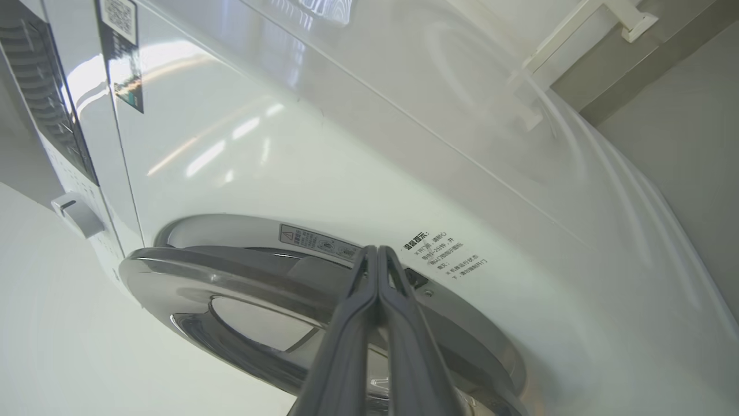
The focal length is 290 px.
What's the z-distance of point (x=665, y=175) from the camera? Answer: 53.2 centimeters
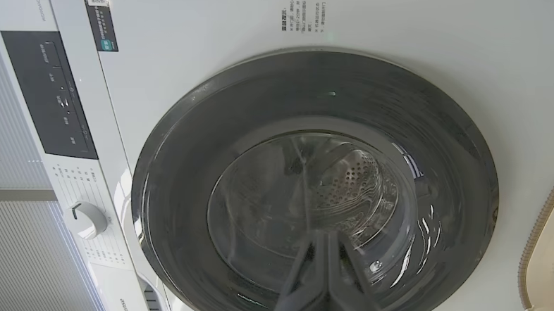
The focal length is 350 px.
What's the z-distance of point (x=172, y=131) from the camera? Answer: 38.6 centimeters
